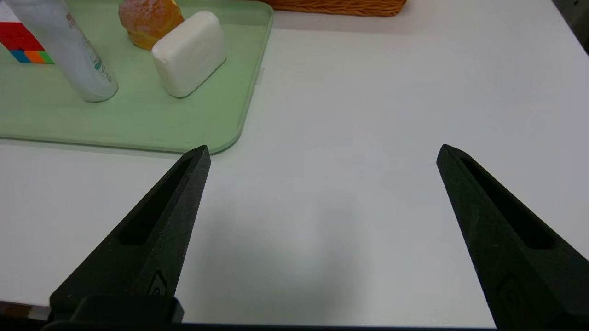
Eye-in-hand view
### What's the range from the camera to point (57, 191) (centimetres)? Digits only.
27.5

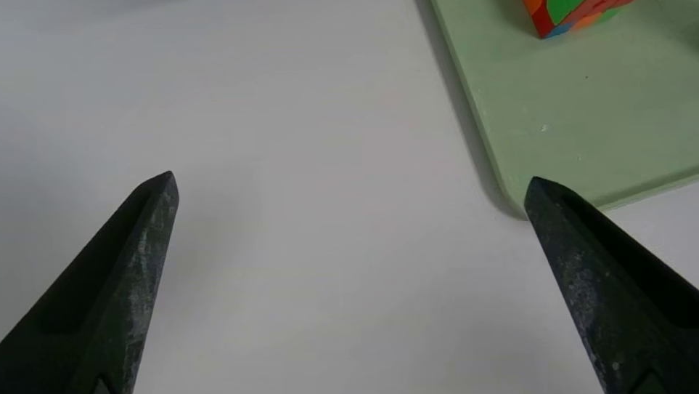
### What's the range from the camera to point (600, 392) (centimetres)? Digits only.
29.7

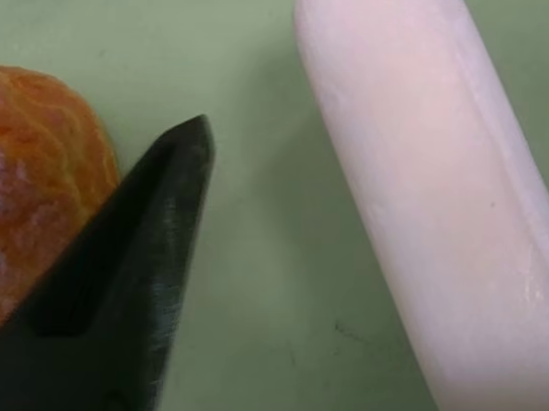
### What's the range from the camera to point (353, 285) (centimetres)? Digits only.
15.3

